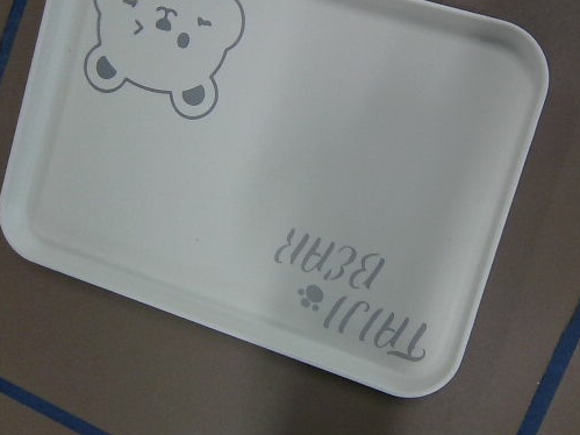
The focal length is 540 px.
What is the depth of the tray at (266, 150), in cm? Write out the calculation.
Physical span ≈ 30.7 cm
Opposite edges: (29, 75), (502, 225)
Apparent span = √((502 - 29)² + (225 - 75)²) = 496 px
Depth = focal length × physical span / apparent span = 540 × 30.7 / 496 = 33.4 cm
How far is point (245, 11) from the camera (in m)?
0.327
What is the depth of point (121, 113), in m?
0.341
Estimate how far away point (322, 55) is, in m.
0.321
